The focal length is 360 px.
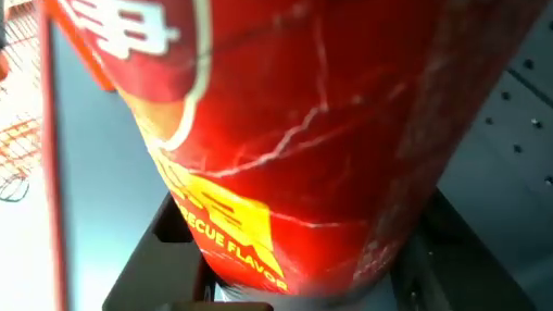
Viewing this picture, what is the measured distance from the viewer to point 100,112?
0.297 meters

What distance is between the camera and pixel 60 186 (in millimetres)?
262

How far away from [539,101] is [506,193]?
0.212 feet

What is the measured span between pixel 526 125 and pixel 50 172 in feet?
1.072

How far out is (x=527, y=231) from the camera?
0.721ft

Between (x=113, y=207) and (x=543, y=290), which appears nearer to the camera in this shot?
(x=543, y=290)

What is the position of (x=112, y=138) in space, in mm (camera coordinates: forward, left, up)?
(282, 131, 13)

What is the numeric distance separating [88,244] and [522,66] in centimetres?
28.7

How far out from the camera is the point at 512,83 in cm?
20.7

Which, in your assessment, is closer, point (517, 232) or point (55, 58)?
point (517, 232)

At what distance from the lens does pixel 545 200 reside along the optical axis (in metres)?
0.221

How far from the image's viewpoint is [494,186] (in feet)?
0.768

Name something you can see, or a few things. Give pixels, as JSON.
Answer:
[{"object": "can", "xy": [309, 114]}]

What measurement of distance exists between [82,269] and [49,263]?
2.3cm

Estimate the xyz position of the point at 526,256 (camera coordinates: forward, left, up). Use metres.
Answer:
(0.213, -0.148, -0.060)

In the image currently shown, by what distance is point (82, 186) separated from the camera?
0.261 m

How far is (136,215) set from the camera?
0.810 ft

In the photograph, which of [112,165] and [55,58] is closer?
[112,165]
